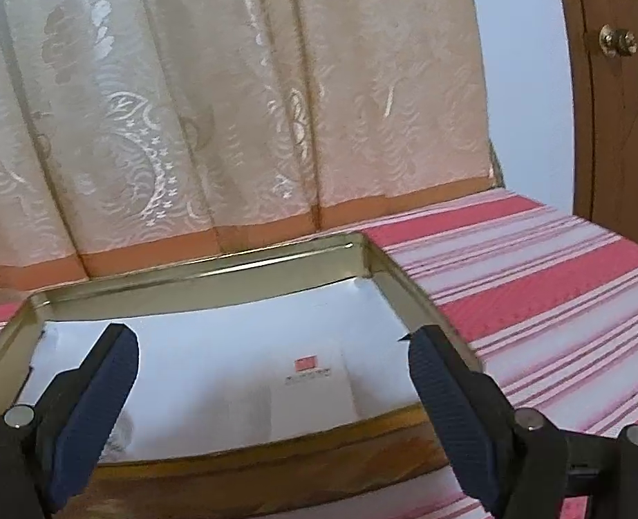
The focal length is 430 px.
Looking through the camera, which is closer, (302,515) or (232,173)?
(302,515)

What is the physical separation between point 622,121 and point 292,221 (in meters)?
0.70

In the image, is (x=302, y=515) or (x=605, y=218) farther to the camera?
(x=605, y=218)

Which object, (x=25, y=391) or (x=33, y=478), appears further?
(x=25, y=391)

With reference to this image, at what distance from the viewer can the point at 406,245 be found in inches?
16.99

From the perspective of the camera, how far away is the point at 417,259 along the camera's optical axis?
1.318 feet

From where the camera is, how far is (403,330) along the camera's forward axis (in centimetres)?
28.7

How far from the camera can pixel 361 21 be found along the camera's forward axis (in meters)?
0.39

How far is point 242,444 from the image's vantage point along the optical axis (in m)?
0.21

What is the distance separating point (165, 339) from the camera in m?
0.31

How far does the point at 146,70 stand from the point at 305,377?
31.9 cm

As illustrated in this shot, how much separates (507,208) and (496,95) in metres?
0.20

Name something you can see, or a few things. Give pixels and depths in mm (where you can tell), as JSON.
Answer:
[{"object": "brown door", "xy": [634, 30]}, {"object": "gold tin", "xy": [198, 484], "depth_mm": 158}]

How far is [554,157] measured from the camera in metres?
0.64

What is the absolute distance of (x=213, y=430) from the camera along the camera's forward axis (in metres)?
0.23

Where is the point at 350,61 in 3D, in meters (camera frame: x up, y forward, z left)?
(0.202, 0.405, -0.036)

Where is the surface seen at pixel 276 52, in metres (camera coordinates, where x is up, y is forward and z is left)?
(0.205, 0.387, 0.040)

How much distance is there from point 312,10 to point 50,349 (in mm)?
395
